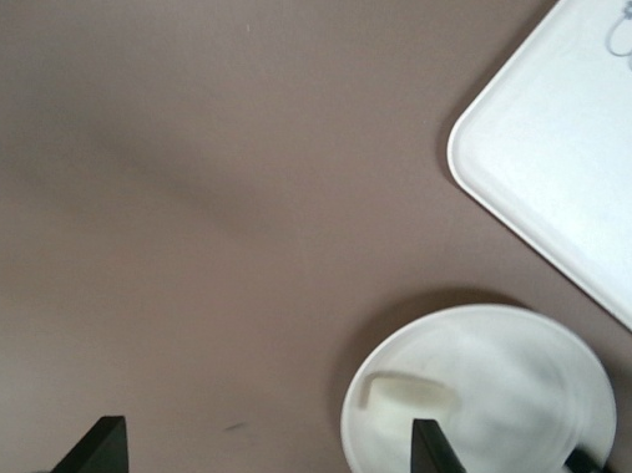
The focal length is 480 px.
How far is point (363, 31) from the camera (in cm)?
31.8
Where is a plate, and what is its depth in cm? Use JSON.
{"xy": [517, 395], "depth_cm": 37.6}
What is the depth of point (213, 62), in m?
0.33
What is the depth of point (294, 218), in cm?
35.8
